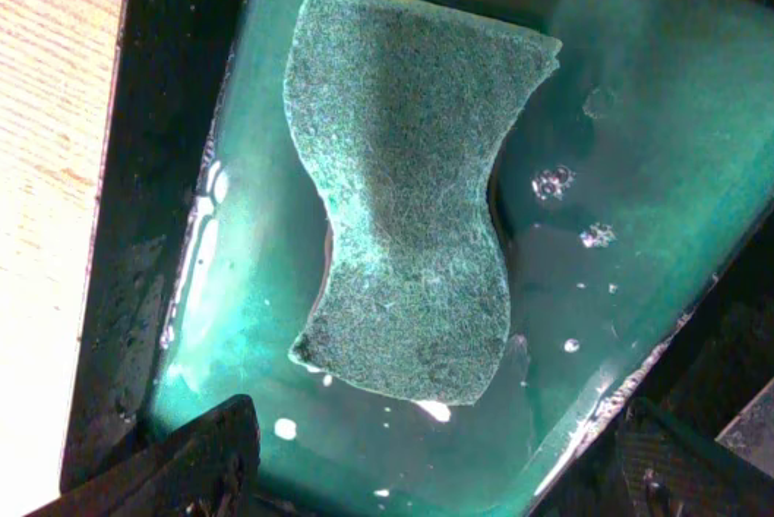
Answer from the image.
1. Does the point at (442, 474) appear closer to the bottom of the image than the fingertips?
Yes.
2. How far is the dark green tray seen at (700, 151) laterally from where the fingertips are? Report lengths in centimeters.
8.1cm right, more or less.
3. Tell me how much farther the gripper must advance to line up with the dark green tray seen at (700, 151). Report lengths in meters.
0.074m forward.
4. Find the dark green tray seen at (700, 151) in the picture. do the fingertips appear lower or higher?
In the picture, the fingertips appear lower than the dark green tray seen at (700, 151).
